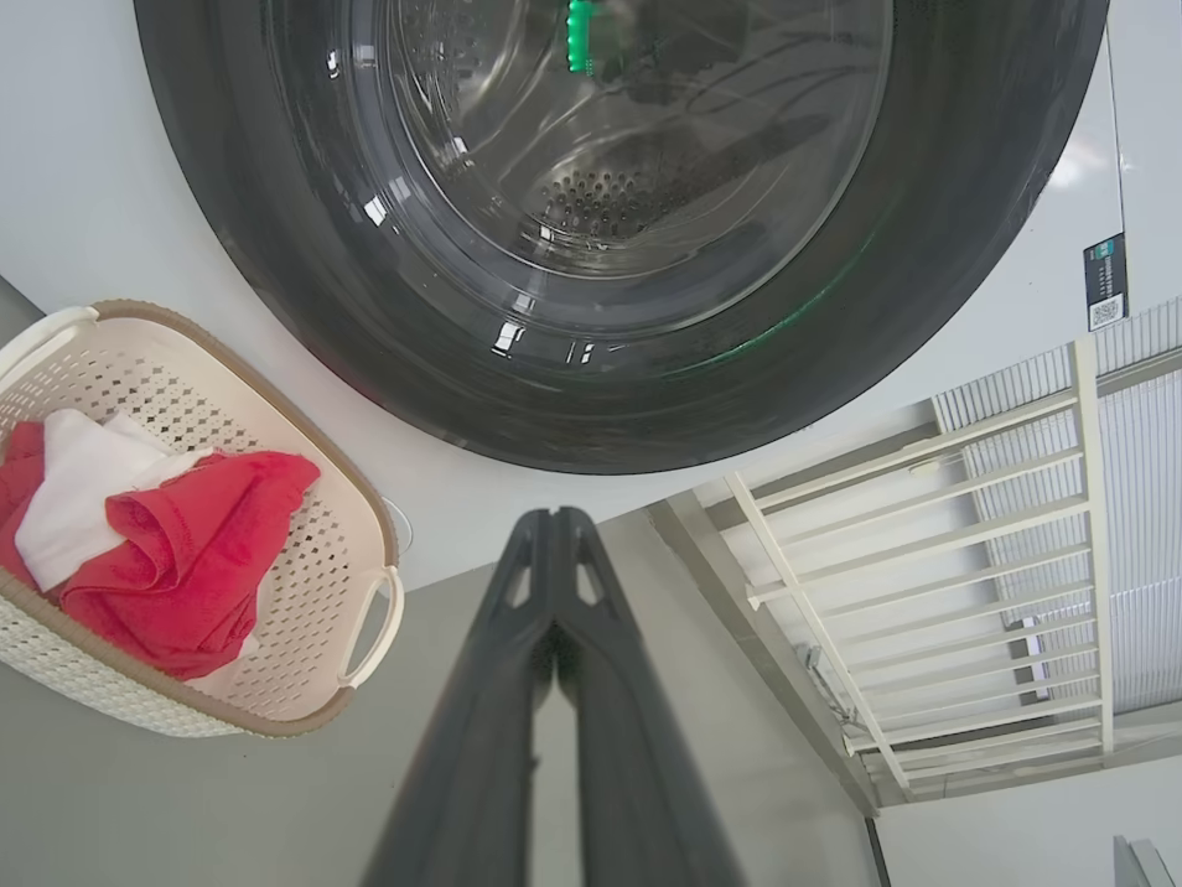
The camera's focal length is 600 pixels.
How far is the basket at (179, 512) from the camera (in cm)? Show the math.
Physical size ≈ 25.9 cm
Endpoints: (53, 689), (269, 387)
Size in the image = √((269 − 53)² + (689 − 387)²) = 371 px
Depth = focal length × physical size ÷ size in the image = 600 × 25.9 ÷ 371 = 41.9 cm
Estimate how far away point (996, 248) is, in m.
0.327
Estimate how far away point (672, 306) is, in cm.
43.2
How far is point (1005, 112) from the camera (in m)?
0.298
